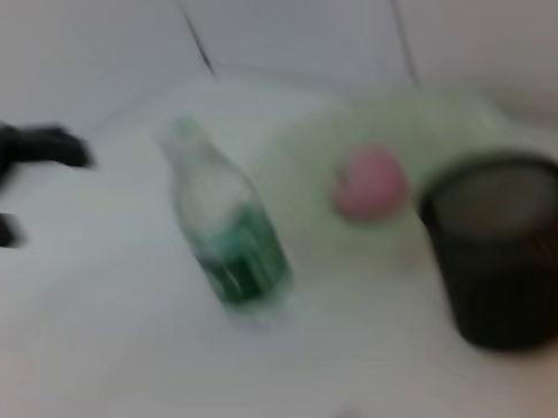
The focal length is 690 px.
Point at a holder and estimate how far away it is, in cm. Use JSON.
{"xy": [508, 245], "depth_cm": 37.8}
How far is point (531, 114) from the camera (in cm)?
57.2
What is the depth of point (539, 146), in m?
0.53
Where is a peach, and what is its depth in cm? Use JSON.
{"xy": [371, 181], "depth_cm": 54.3}
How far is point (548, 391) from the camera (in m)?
0.37
